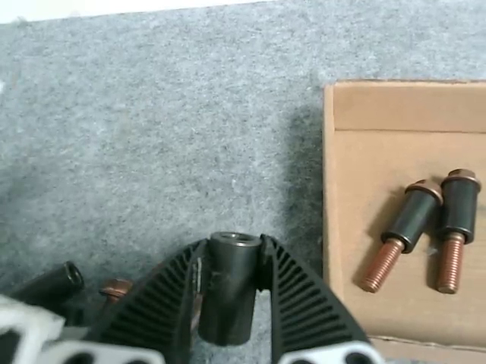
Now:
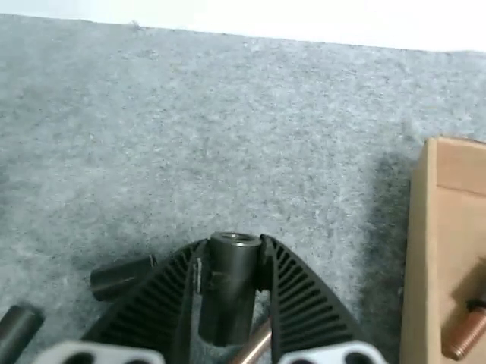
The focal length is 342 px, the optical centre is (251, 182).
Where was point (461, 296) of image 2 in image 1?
[376, 231]
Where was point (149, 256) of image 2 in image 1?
[64, 266]
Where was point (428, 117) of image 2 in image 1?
[335, 64]
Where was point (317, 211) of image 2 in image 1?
[234, 180]
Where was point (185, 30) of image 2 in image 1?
[79, 17]
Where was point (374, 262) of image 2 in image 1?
[294, 218]
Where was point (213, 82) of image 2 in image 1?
[114, 68]
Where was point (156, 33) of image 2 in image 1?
[47, 27]
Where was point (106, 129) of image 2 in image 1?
[6, 141]
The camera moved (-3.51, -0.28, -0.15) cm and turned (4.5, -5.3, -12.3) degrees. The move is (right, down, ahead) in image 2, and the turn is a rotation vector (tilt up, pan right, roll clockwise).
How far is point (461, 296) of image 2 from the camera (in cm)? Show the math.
Same point in image 1: (376, 231)
Lens distortion: small
With the camera's turn undone = (376, 231) rotated by (-4.5, 5.3, 12.3) degrees = (398, 292)
Disparity in x = 398 − 461 = -63 px
Pixels from centre = 398 − 251 = 147 px
Depth = (focal length × move right − pixels from centre × move ahead) ÷ disparity = (342 × (-3.51) − 147 × (-0.15)) ÷ (-63) = (-1200.42 − (-22.05)) ÷ (-63) = -1178.37 ÷ (-63) = 18.7 cm
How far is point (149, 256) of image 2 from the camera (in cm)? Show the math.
Same point in image 1: (64, 266)
Lens distortion: small
With the camera's turn undone = (64, 266) rotated by (-4.5, 5.3, 12.3) degrees = (84, 253)
Disparity in x = 84 − 149 = -65 px
Pixels from centre = 84 − 251 = -167 px
Depth = (focal length × move right − pixels from centre × move ahead) ÷ disparity = (342 × (-3.51) − (-167) × (-0.15)) ÷ (-65) = (-1200.42 − 25.05) ÷ (-65) = -1225.47 ÷ (-65) = 18.9 cm
